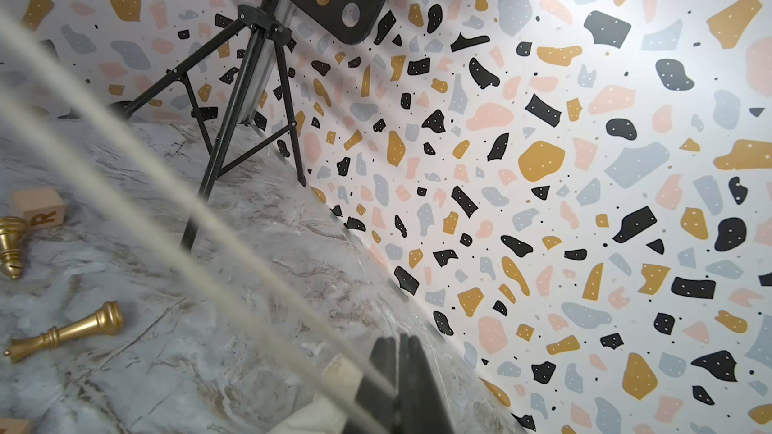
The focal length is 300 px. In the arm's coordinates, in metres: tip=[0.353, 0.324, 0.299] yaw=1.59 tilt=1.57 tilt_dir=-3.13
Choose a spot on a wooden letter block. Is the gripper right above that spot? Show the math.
Wooden letter block: pixel (40, 210)
Spot straight below the gripper: (401, 353)
Error right in the image ≈ -0.278 m
Error up in the image ≈ 0.204 m
Image right, in the arm's axes = (cos(yaw), sin(yaw)) = (cos(1.59), sin(1.59)) = (-0.019, 1.000)
Image up, in the arm's axes = (-sin(yaw), cos(yaw)) = (-1.000, -0.019)
Move = error right * image right + error up * image up = -0.278 * (-0.019, 1.000) + 0.204 * (-1.000, -0.019) = (-0.199, -0.282) m
New position = tip + move = (0.353, 0.324) + (-0.199, -0.282) = (0.154, 0.042) m
Length of the move = sqrt((-0.199)^2 + (-0.282)^2) = 0.345 m
Lined up (within 0.02 m)? 0.345 >= 0.02, so no
